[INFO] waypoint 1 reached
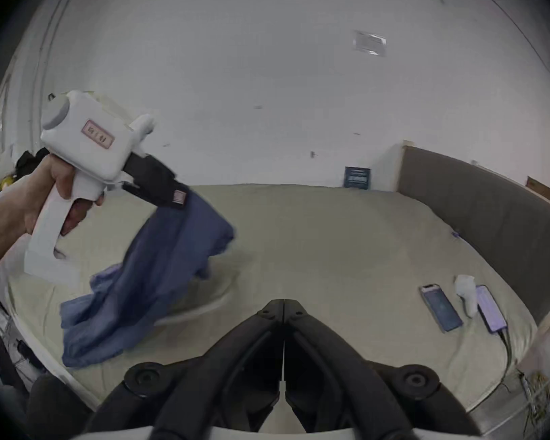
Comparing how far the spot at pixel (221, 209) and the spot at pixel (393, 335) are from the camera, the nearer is the spot at pixel (393, 335).
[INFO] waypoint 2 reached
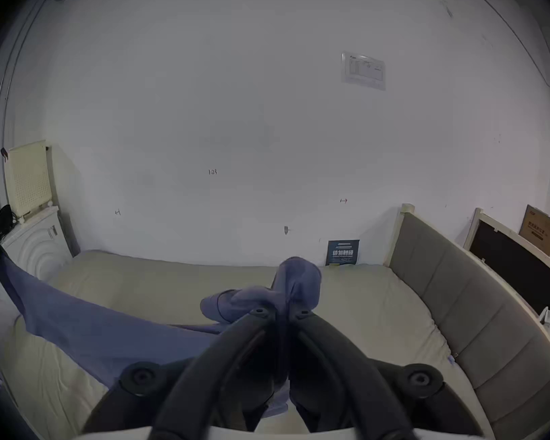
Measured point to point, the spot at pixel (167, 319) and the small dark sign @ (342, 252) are 885 mm apart.
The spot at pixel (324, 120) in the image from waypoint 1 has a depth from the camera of 1016 mm.
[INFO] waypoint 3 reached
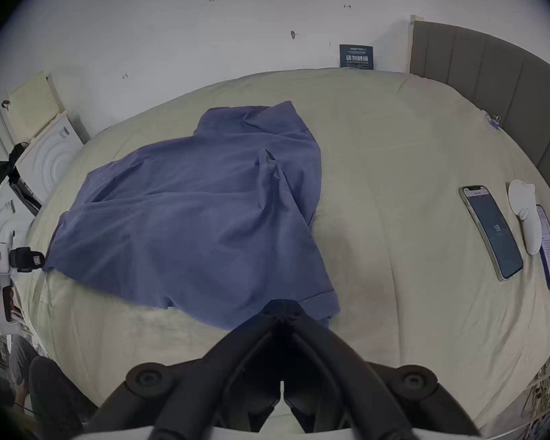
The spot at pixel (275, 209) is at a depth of 195 mm.
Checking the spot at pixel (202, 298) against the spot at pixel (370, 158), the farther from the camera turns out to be the spot at pixel (370, 158).
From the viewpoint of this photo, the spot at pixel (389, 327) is 126 mm away.
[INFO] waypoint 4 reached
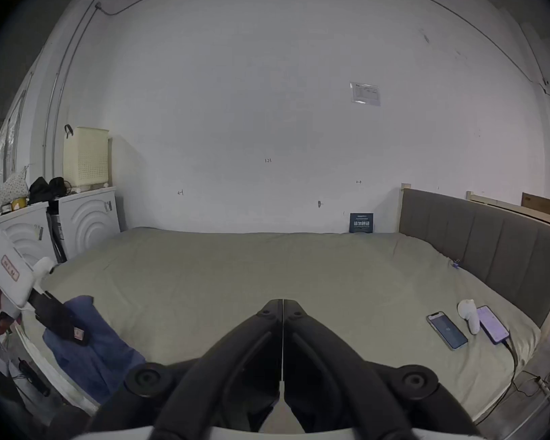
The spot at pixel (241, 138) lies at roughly 1170 mm from the camera.
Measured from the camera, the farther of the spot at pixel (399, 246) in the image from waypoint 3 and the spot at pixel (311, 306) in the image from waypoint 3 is the spot at pixel (399, 246) in the image from waypoint 3.
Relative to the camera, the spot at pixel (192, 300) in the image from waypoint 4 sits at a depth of 524 mm.
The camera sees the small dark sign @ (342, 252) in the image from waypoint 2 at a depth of 979 mm.
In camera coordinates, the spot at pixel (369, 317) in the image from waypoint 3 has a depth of 135 mm.
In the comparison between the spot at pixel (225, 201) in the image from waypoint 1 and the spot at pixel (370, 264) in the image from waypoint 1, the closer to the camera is the spot at pixel (370, 264) in the image from waypoint 1.
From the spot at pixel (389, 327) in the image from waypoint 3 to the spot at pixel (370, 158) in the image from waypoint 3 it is 215 mm.
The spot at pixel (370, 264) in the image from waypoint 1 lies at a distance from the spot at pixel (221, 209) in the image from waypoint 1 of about 602 mm.
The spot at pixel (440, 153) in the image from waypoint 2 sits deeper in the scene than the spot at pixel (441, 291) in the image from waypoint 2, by 272 mm.
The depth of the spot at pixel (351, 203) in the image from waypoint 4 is 1231 mm.
